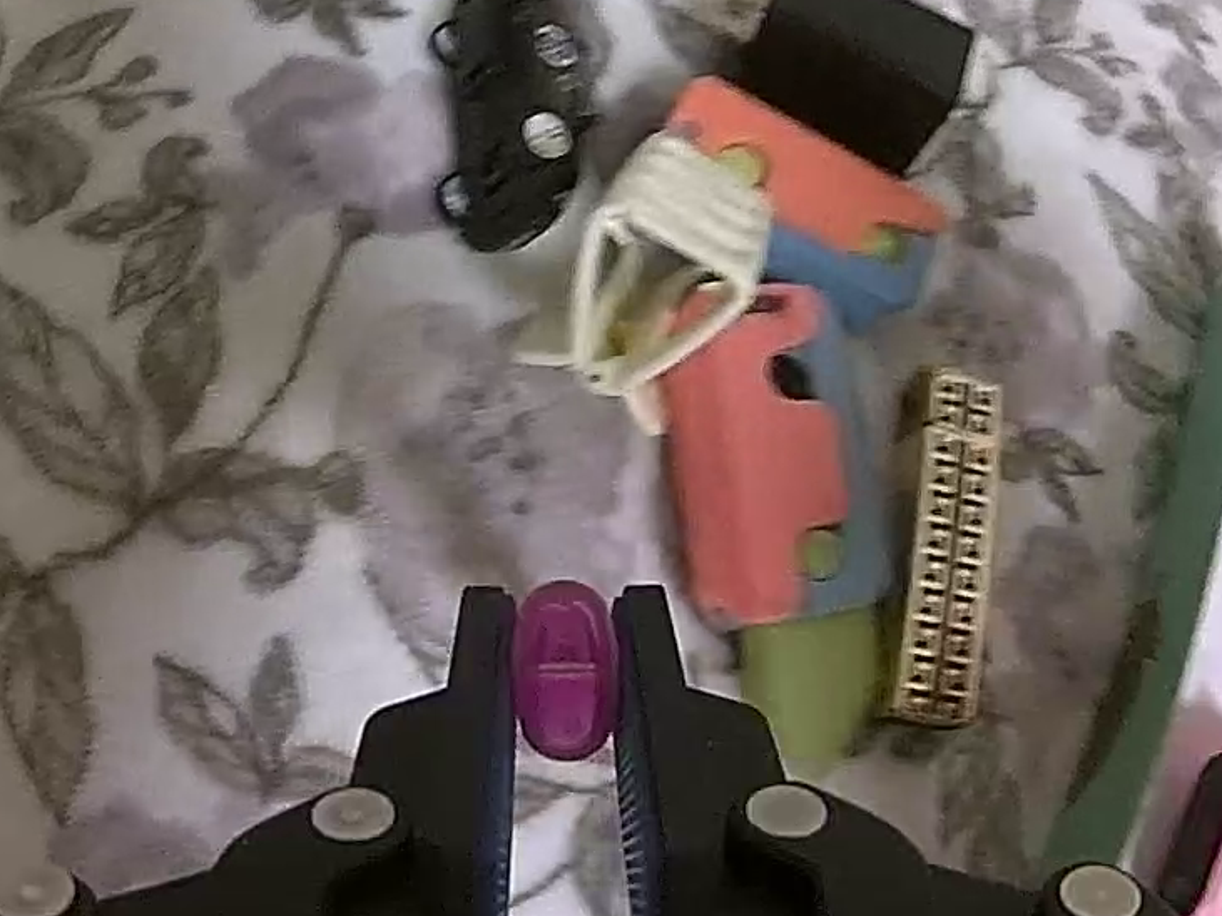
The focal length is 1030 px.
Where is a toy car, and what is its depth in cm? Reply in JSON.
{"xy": [512, 47], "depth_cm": 21.3}
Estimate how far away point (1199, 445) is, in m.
0.232
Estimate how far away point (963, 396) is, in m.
0.222
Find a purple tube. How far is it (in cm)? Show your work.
Pixel: (567, 651)
Opposite edges: (565, 580), (565, 759)
Span in the image = 759 − 580 = 179 px
Actual span ≈ 2.1 cm
Depth = focal length × actual span / span in the image = 1030 × 2.1 / 179 = 12.1 cm
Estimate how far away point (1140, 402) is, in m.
0.249
